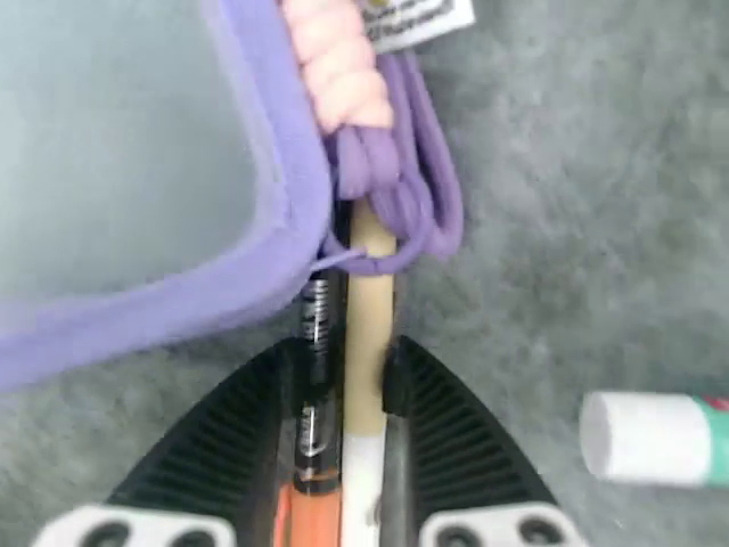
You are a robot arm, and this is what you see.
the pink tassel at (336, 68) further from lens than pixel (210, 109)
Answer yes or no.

No.

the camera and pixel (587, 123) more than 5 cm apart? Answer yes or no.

Yes.

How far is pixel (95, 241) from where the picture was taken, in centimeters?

12.8 cm.

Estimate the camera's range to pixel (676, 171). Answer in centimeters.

12.1 cm.

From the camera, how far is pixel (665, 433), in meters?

0.111 m.

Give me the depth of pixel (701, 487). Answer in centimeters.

13.2 cm.

